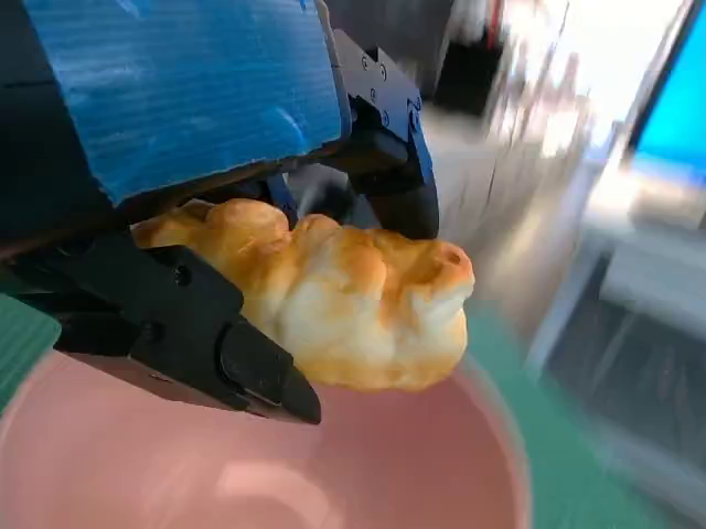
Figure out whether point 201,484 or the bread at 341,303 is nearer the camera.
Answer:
bread at 341,303
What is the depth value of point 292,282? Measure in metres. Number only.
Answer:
0.122
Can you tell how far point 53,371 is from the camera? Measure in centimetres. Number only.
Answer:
15.6
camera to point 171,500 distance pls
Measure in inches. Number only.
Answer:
8.3
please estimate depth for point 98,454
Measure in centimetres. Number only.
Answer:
18.0
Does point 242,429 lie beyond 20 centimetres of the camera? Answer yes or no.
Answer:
Yes.
